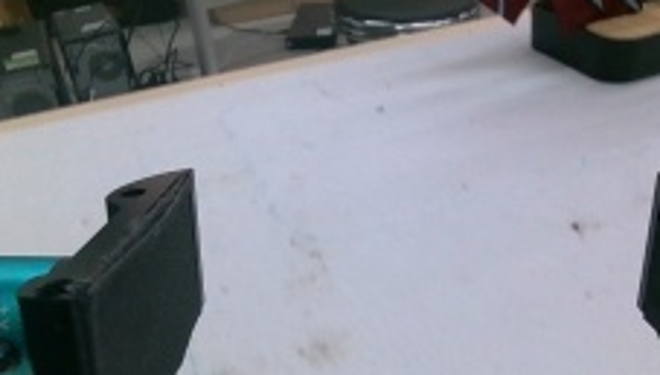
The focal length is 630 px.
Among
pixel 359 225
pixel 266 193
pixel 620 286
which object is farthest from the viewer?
pixel 266 193

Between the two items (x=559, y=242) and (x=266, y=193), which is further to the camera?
(x=266, y=193)

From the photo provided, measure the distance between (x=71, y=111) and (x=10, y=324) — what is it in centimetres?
38.6

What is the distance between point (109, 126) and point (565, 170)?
0.277 meters

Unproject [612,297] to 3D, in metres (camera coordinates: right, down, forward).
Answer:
(0.107, 0.042, 0.234)

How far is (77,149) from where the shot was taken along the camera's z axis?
0.380m

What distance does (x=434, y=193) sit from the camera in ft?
1.003

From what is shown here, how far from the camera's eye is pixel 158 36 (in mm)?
2508

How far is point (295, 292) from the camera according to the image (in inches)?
10.07

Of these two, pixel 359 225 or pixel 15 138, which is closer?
pixel 359 225

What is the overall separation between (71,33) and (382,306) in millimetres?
1611

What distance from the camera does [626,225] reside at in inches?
10.60

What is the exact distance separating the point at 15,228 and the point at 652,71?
379 mm

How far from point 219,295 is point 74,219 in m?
0.104

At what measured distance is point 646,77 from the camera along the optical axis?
15.40 inches

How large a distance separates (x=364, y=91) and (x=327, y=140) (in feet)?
0.225

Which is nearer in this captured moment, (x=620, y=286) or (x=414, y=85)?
(x=620, y=286)

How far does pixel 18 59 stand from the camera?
1.448 meters

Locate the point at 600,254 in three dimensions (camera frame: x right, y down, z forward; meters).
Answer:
(0.112, 0.028, 0.256)

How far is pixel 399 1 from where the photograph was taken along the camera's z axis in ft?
4.384

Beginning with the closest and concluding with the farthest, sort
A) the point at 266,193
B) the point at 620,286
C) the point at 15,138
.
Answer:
the point at 620,286
the point at 266,193
the point at 15,138

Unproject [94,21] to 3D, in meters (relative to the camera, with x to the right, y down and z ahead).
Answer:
(-0.622, -0.440, 1.686)

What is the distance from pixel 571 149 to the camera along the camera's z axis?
1.073 feet
